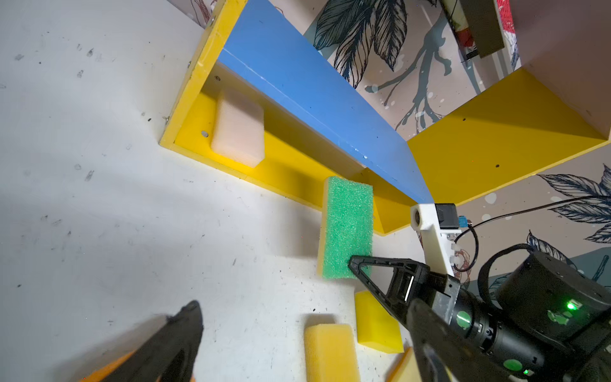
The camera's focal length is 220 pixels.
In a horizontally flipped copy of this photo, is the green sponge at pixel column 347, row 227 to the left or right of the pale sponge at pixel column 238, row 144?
left
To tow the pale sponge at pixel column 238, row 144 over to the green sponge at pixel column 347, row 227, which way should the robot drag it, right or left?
right
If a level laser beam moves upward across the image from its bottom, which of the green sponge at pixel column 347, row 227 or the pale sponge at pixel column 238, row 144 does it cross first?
the green sponge
